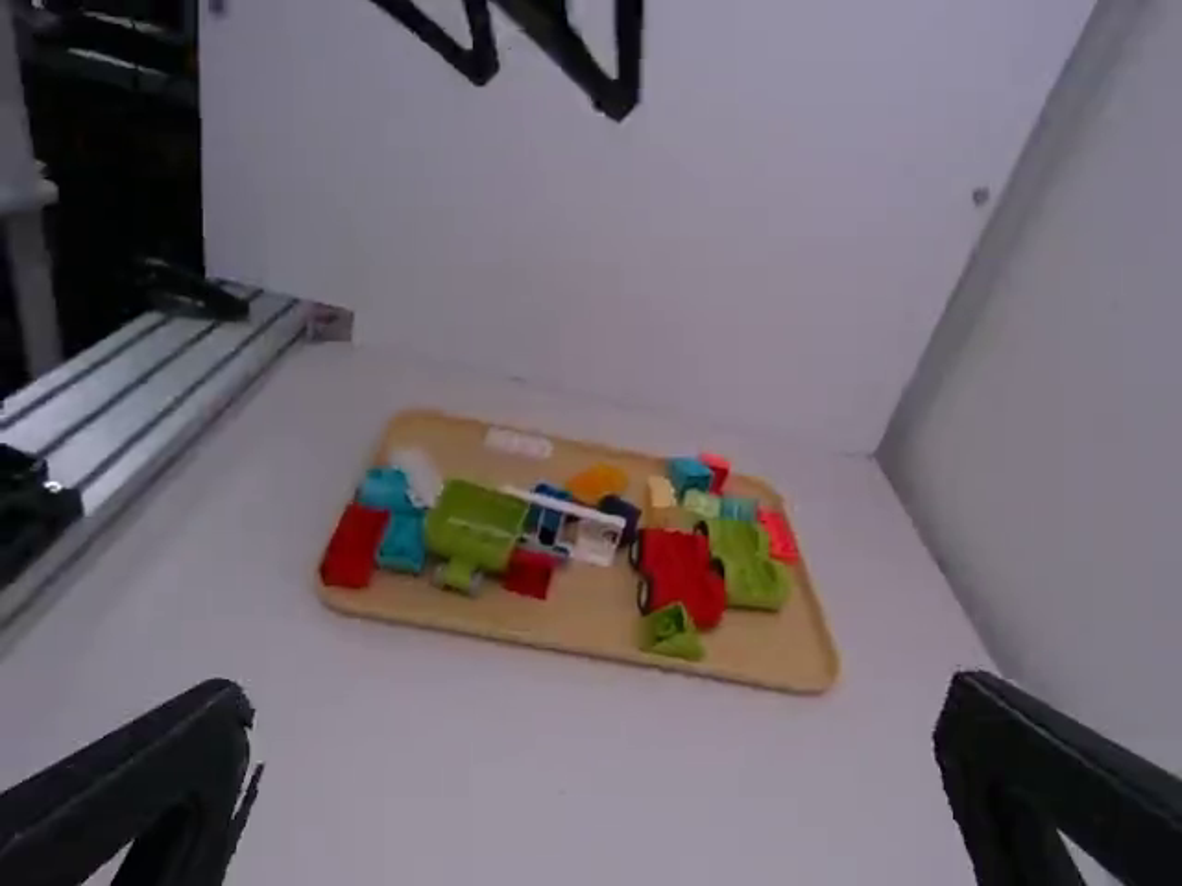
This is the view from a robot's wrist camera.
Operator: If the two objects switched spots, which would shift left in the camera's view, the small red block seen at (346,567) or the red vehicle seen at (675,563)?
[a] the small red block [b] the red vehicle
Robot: [b]
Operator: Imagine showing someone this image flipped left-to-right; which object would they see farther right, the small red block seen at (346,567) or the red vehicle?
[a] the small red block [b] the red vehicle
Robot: [a]
